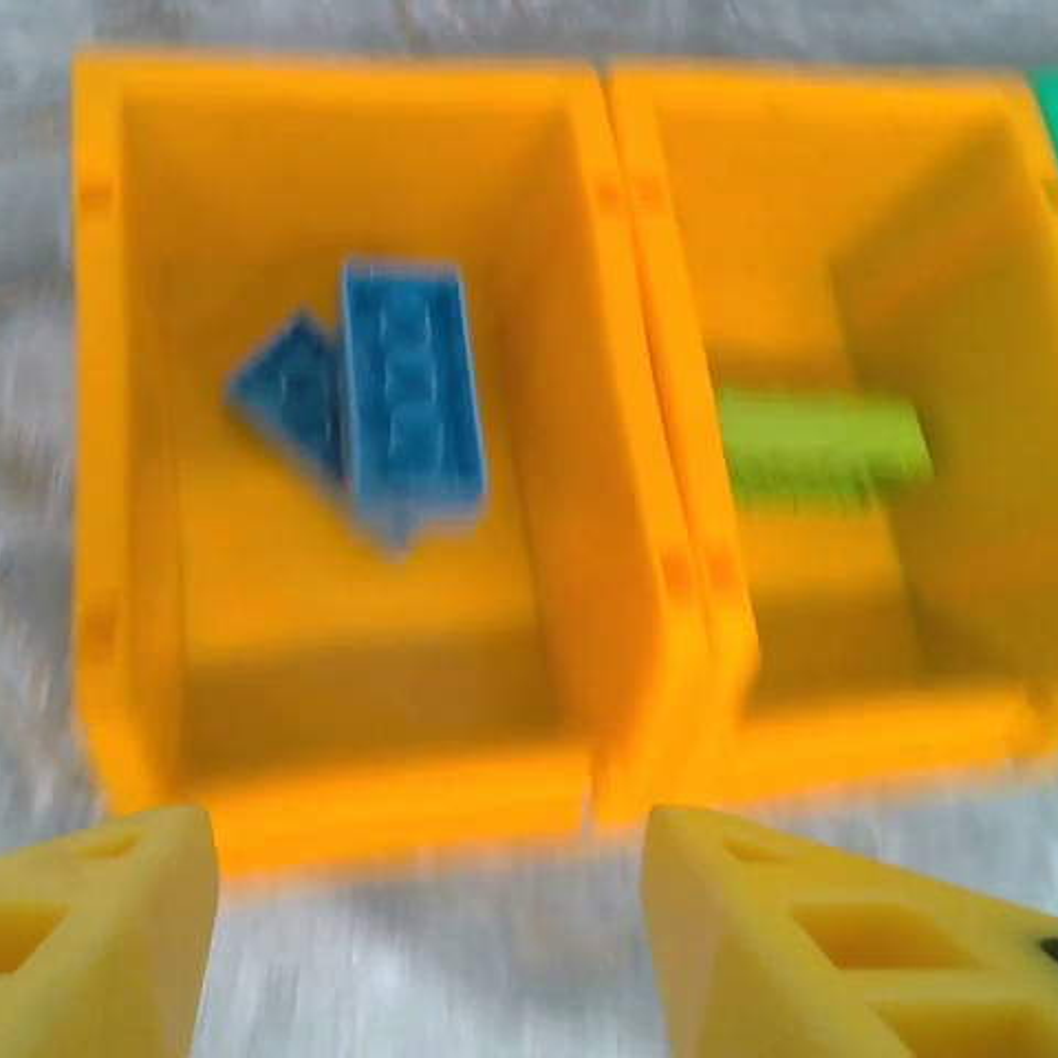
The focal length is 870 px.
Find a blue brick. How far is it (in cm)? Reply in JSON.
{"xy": [413, 435], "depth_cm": 20.9}
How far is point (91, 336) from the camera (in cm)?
16.9
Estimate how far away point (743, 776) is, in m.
0.206
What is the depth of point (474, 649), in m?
0.242
